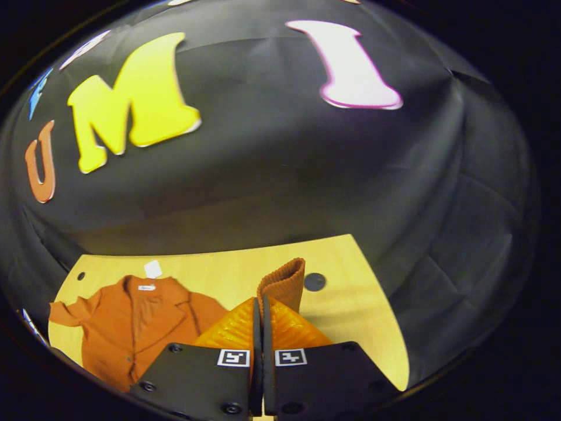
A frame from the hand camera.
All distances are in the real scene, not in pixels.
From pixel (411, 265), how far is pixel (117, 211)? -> 103.9 centimeters
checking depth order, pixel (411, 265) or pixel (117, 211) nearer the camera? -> pixel (117, 211)
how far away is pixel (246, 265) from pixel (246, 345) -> 39.5 centimeters
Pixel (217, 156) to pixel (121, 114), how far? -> 26.8 centimeters
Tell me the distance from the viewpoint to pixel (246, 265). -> 44.8 centimeters
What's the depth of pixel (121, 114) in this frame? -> 24.4 centimeters
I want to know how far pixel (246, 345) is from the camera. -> 6.8 centimeters
